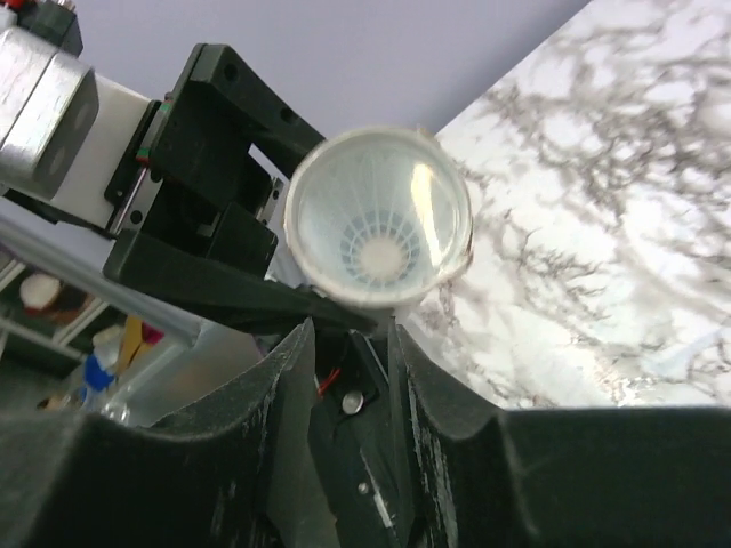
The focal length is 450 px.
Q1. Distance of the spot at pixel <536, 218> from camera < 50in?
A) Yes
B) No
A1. A

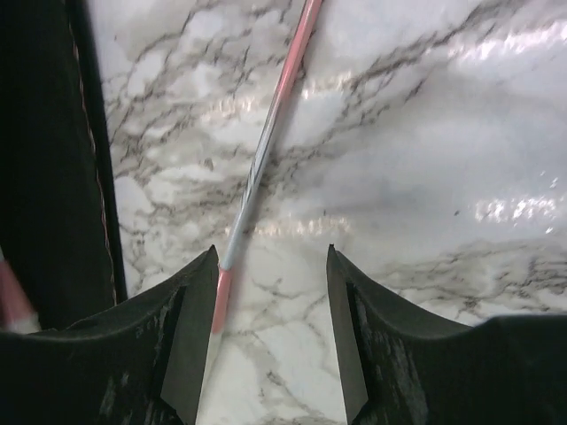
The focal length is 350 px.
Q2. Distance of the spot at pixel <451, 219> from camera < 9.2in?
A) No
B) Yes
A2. B

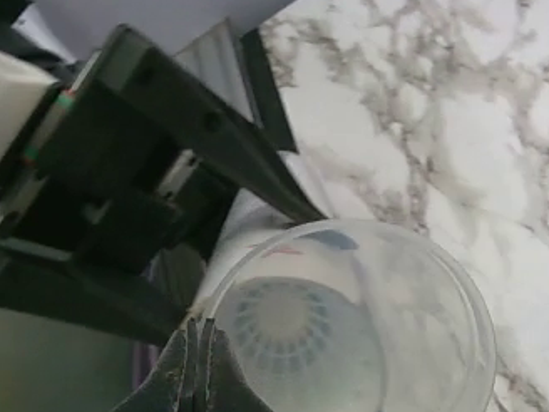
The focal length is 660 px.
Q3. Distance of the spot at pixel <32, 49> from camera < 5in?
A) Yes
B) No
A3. B

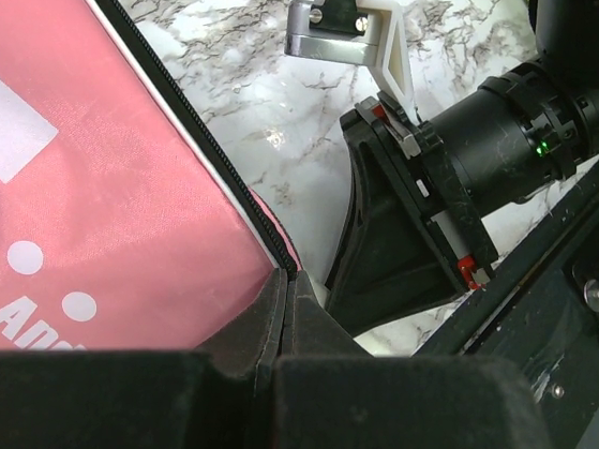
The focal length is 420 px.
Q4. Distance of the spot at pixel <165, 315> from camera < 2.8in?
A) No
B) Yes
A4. A

